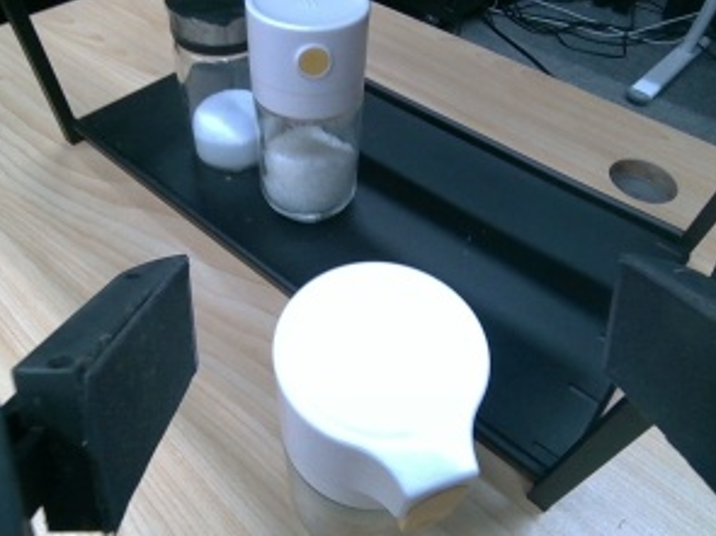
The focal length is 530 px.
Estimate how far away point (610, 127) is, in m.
0.437
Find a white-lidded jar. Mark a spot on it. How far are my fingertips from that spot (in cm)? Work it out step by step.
Where the fingertips would meet: pixel (390, 275), depth ≈ 11.2 cm
White-lidded jar: pixel (309, 8), depth ≈ 24.5 cm
Ahead = object depth - fingertip depth = 24.5 - 11.2 = 13.3 cm
Right of the fingertips ≈ -2.7 cm
Down from the fingertips ≈ -11.7 cm
Total distance = sqrt(ahead^2 + right^2 + down^2) = sqrt(13.3^2 + (-2.7)^2 + (-11.7)^2) = 17.9 cm
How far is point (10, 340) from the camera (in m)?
0.284
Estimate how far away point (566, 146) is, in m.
0.419
